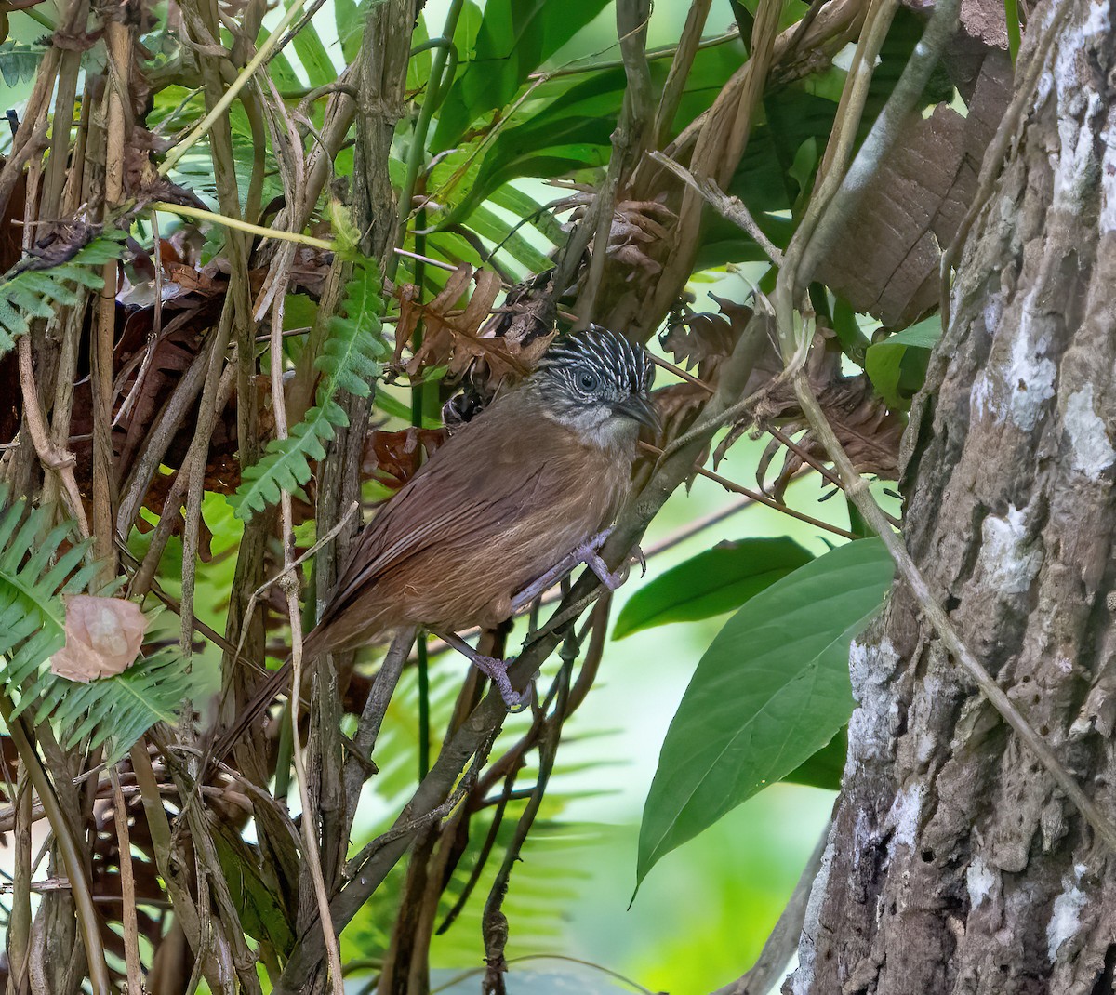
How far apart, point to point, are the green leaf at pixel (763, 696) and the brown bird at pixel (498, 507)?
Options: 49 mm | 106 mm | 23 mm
106 mm

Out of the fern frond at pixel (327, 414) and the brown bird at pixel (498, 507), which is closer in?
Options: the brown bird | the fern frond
the fern frond

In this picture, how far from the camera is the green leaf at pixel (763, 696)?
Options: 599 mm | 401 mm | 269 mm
401 mm

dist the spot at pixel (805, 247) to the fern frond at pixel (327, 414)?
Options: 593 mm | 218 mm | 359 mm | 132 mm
132 mm

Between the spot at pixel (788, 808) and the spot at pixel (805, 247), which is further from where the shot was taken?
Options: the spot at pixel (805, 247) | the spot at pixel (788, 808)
the spot at pixel (788, 808)

